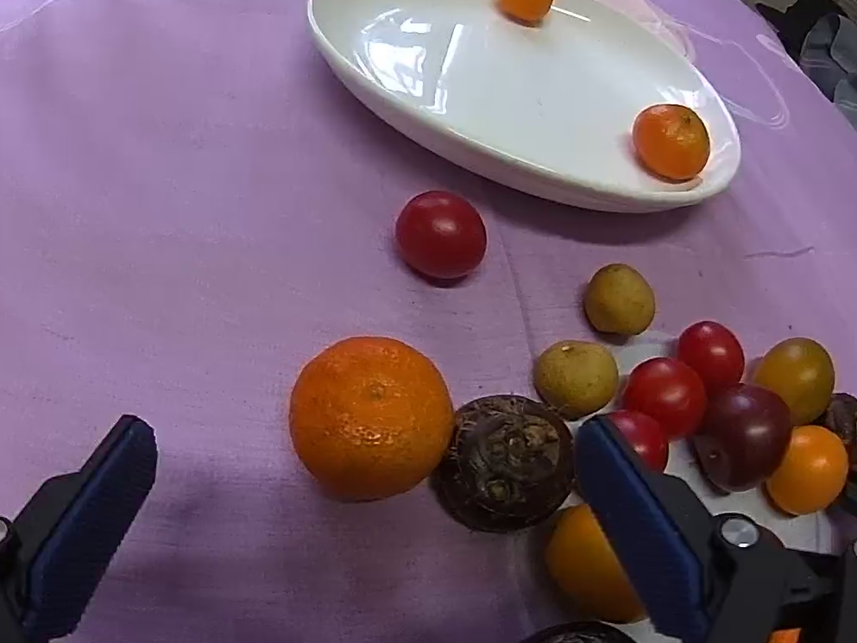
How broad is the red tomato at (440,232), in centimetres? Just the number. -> 3.2
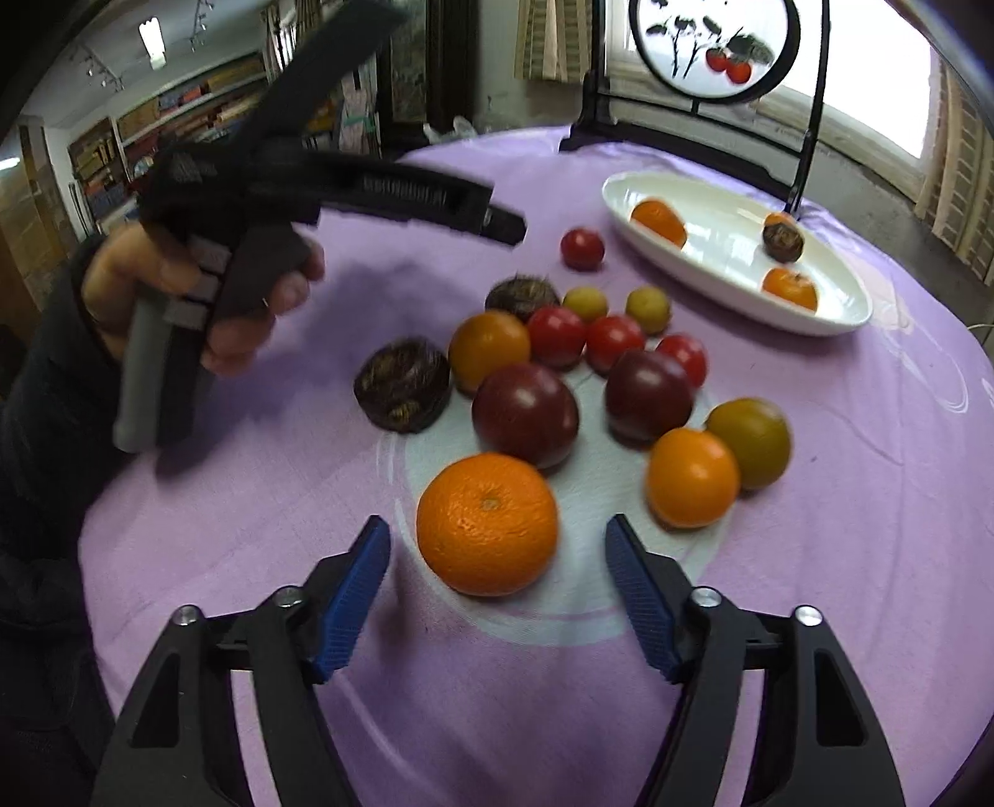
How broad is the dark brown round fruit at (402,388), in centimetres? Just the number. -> 4.3
